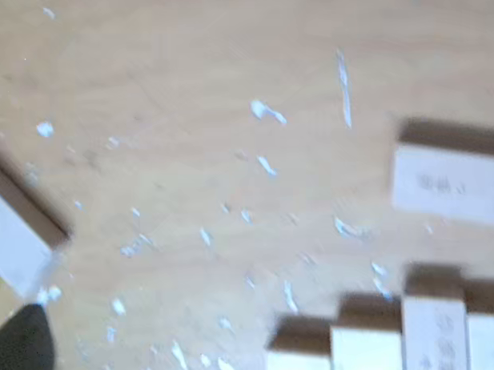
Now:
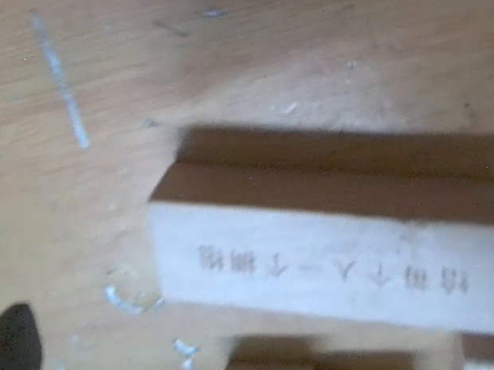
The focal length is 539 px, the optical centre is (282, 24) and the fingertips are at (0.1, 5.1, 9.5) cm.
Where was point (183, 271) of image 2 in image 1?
[409, 189]
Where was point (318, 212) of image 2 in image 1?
[489, 156]
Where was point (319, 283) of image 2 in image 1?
[485, 201]
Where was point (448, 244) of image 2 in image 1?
out of view
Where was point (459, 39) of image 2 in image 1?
out of view
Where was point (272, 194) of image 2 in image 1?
[462, 147]
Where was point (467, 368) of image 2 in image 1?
out of view
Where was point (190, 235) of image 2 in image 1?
[416, 166]
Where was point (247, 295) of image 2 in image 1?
[443, 207]
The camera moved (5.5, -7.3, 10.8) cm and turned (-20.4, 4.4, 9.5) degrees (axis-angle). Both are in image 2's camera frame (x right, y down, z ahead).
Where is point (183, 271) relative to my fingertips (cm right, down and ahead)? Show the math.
In image 1: (409, 189)
Lens distortion: small
Without the rotation = (409, 189) rotated by (20.4, -4.4, -9.5) degrees = (371, -27)
Shift in y = -27 - 271 = -298 px
Pixels from centre = -27 - 24 = -51 px
Depth = (focal length * move down - pixels from centre * move ahead) / shift = (539 * (-7.3) - (-51) * 10.8) / (-298) = (-3934.7 - (-550.8)) / (-298) = -3383.9 / (-298) = 11.4 cm
Right of the camera ≈ -2.1 cm
Down from the camera ≈ 4.8 cm
Offset = (right, down, depth) - fingertips = (-2.1, 4.8, 11.4) - (0.1, 5.1, 9.5) = (-2.2, -0.3, 1.9) cm
If I closed now, would that point be between the fingertips? no
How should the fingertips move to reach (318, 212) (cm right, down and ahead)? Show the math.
In image 1: (489, 156)
Lens distortion: small
Without the rotation = (489, 156) rotated by (20.4, -4.4, -9.5) degrees = (443, -70)
Shift in y = -70 - 212 = -282 px
Pixels from centre = -70 - 24 = -94 px
Depth = (focal length * move down - pixels from centre * move ahead) / shift = (539 * (-7.3) - (-94) * 10.8) / (-282) = (-3934.7 - (-1015.2)) / (-282) = -2919.5 / (-282) = 10.4 cm
Right of the camera ≈ 0.7 cm
Down from the camera ≈ 3.4 cm
Offset = (right, down, depth) - fingertips = (0.7, 3.4, 10.4) - (0.1, 5.1, 9.5) = (0.6, -1.7, 0.9) cm
If I closed now, would that point be between the fingertips? maybe
